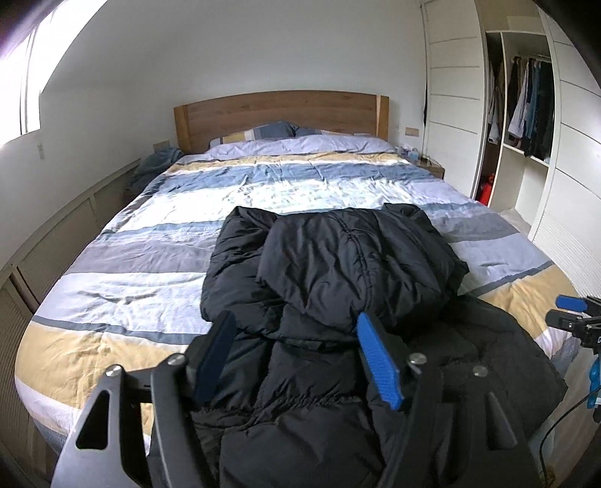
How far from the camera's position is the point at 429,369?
2.48 inches

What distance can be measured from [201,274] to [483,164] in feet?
6.310

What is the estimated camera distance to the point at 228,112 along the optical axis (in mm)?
1469

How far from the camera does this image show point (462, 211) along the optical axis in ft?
2.176

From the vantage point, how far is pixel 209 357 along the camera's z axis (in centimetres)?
7.6

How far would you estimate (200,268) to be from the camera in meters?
0.455

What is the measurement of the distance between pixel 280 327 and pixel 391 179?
3.088 ft

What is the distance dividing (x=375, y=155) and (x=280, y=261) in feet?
4.529

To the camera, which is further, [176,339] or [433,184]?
[433,184]

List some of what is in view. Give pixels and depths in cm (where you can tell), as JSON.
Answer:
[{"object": "low cabinet", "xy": [56, 240]}, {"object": "striped bed", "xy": [158, 270], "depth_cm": 44.4}, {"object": "wooden headboard", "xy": [282, 113], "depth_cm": 153.8}, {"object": "black puffer jacket", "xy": [338, 270], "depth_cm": 27.0}]

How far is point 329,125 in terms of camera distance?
1634 millimetres

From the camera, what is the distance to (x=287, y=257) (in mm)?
301

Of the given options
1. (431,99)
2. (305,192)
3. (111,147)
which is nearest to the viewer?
(305,192)

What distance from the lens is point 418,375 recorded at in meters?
0.062

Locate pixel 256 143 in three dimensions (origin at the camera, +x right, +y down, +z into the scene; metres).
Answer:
(-0.279, -0.731, 1.421)

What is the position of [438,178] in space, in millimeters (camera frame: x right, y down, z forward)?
(737, -386, 1012)

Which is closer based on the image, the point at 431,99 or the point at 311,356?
the point at 311,356

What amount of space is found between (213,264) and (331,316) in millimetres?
234
